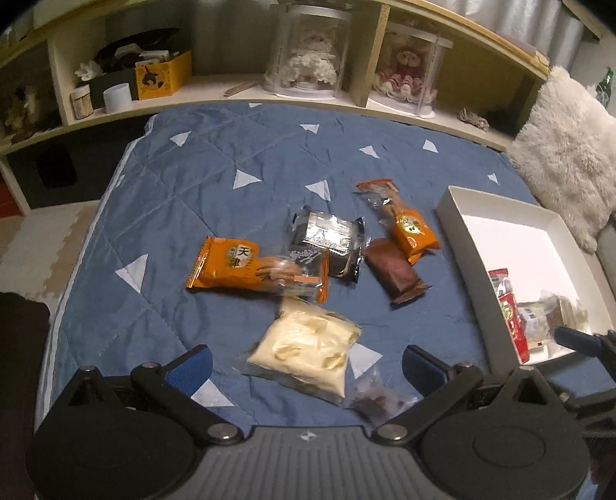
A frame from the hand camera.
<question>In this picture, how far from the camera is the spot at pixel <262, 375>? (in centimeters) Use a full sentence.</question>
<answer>The spot at pixel <262, 375> appears at a camera distance of 23.3 cm.</answer>
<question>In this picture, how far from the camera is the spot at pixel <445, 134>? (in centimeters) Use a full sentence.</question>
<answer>The spot at pixel <445, 134> appears at a camera distance of 54.3 cm.</answer>
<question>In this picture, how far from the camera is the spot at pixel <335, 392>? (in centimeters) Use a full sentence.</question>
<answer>The spot at pixel <335, 392> appears at a camera distance of 22.7 cm.</answer>
